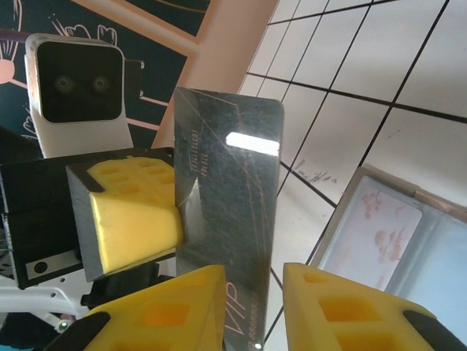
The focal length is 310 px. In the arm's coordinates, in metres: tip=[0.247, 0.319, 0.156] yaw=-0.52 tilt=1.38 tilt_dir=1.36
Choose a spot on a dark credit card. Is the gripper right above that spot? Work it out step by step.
Dark credit card: pixel (228, 201)
Where the gripper would land: (257, 280)
Offset right in the picture ≈ 0.005 m (measured parallel to the ground, though from here the point appears left of the landing spot)
Offset up in the picture ≈ 0.021 m
Picture right, in the arm's axes = (cos(yaw), sin(yaw)) = (cos(-0.52), sin(-0.52)) = (0.868, -0.497)
Picture up, in the arm's axes = (-sin(yaw), cos(yaw)) = (0.497, 0.868)
Move = offset right × picture right + offset up × picture up = 0.005 × (0.868, -0.497) + 0.021 × (0.497, 0.868) = (0.015, 0.016) m
Target = tip + move = (0.247, 0.319) + (0.015, 0.016) = (0.262, 0.335) m
Distance to move = √(0.015² + 0.016²) = 0.022 m
Lined up (within 0.02 m)? 0.022 ≥ 0.02, so no
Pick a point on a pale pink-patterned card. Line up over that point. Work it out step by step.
Pale pink-patterned card: pixel (382, 237)
Where the gripper would land: (257, 280)
Offset right in the picture ≈ -0.039 m (measured parallel to the ground, though from here the point appears right of the landing spot)
Offset up in the picture ≈ 0.072 m
Picture right, in the arm's axes = (cos(yaw), sin(yaw)) = (cos(-0.52), sin(-0.52)) = (0.868, -0.497)
Picture up, in the arm's axes = (-sin(yaw), cos(yaw)) = (0.497, 0.868)
Move = offset right × picture right + offset up × picture up = -0.039 × (0.868, -0.497) + 0.072 × (0.497, 0.868) = (0.002, 0.082) m
Target = tip + move = (0.247, 0.319) + (0.002, 0.082) = (0.249, 0.401) m
Distance to move = √(0.002² + 0.082²) = 0.082 m
Lined up before moving (within 0.02 m)? 0.082 ≥ 0.02, so no
